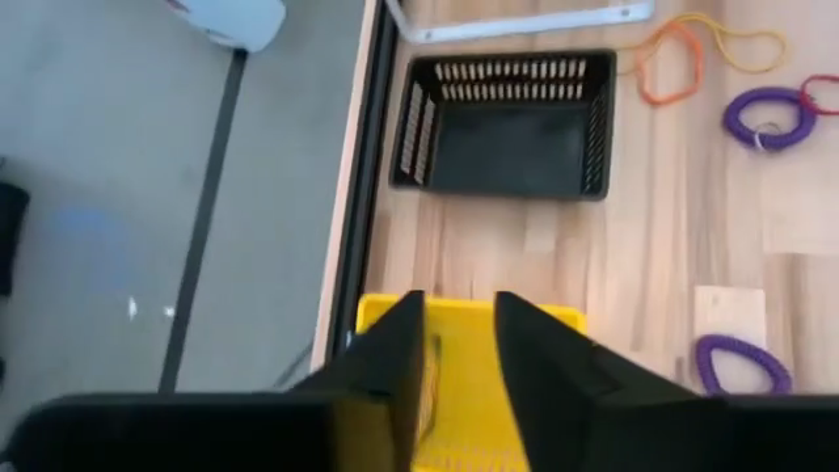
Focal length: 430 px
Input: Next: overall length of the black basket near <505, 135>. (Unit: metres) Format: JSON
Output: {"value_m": 0.16}
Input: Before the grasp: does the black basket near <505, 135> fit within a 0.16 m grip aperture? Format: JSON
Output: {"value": true}
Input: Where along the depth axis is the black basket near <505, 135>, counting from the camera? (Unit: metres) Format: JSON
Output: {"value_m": 0.36}
